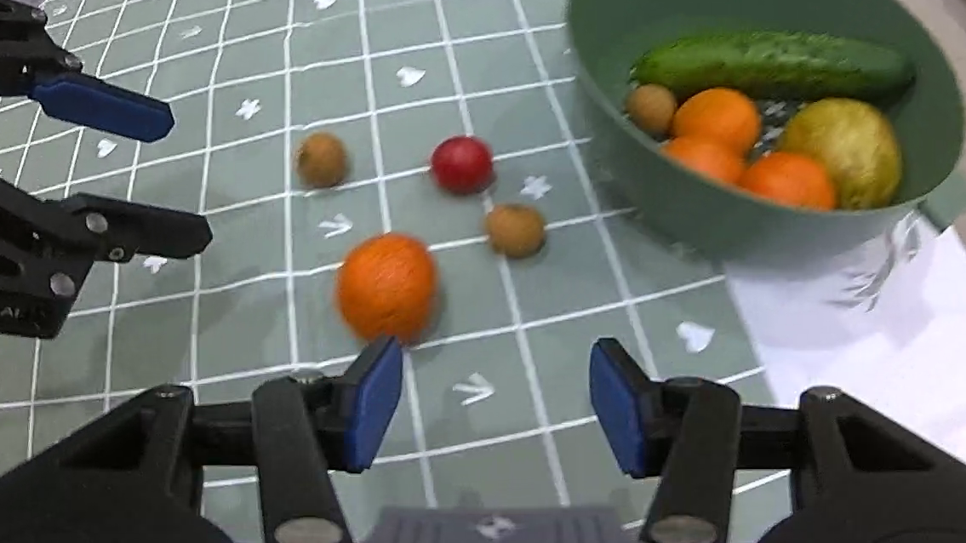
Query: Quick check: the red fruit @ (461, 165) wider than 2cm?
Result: yes
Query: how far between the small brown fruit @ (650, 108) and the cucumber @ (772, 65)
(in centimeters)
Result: approximately 6.7cm
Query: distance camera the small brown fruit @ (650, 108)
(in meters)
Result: approximately 0.314m
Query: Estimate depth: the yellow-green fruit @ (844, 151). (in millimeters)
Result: approximately 251mm
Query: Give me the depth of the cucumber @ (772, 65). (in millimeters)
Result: approximately 296mm
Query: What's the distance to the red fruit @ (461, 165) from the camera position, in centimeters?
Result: approximately 30.0cm
